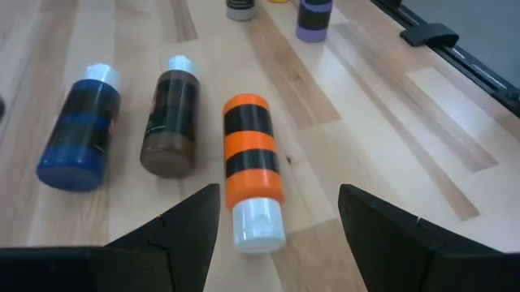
Can I get the width of the brown bottle at column 171, row 134? Reply in plain English. -> Edge to edge, the brown bottle at column 171, row 134 spans 2.9 cm.
Determine the distance from the blue bottle at column 81, row 142 to the orange bottle at column 252, row 166. Reply in plain English. -> The estimated distance from the orange bottle at column 252, row 166 to the blue bottle at column 81, row 142 is 10.5 cm.
I need to know which of the brown bottle at column 171, row 134 and the small purple bottle at column 314, row 20 is farther from the camera. Reply in plain English. -> In terms of distance to the camera, between the brown bottle at column 171, row 134 and the small purple bottle at column 314, row 20 the larger belongs to the small purple bottle.
